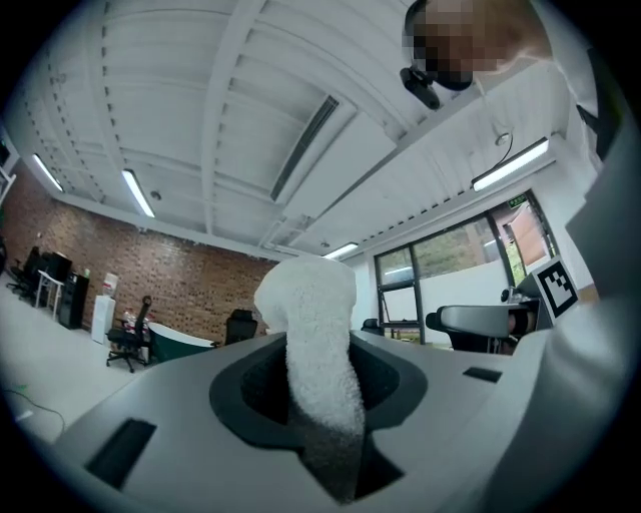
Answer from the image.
| depth reading for point [226, 172] | 5.9 feet. |
| depth at point [205, 291] | 8.9 feet. |
| additional distance point [298, 250] beyond point [270, 121] | 8.4 feet. |
